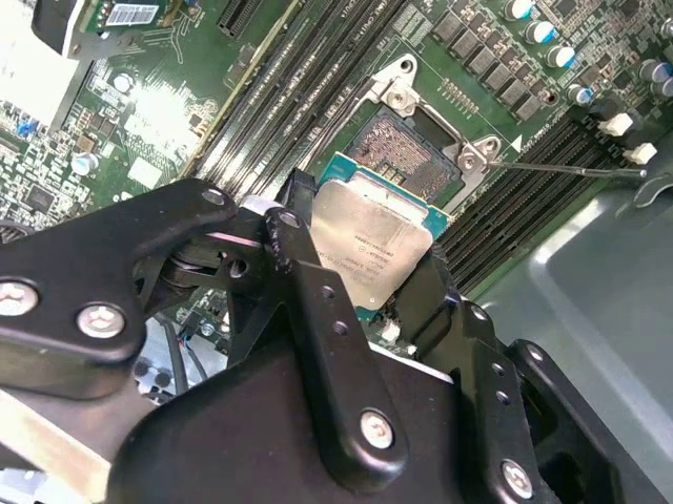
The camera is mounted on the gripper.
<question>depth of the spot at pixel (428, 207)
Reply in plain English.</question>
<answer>The camera sees the spot at pixel (428, 207) at a depth of 14.2 cm.</answer>
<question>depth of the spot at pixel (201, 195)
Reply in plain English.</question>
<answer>The camera sees the spot at pixel (201, 195) at a depth of 10.5 cm.</answer>
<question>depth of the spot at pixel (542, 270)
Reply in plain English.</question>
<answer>The camera sees the spot at pixel (542, 270) at a depth of 22.3 cm.</answer>
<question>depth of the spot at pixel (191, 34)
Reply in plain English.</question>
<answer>The camera sees the spot at pixel (191, 34) at a depth of 17.6 cm.</answer>
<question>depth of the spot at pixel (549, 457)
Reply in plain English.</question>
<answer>The camera sees the spot at pixel (549, 457) at a depth of 9.9 cm.</answer>
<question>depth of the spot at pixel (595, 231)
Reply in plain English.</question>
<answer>The camera sees the spot at pixel (595, 231) at a depth of 21.0 cm.</answer>
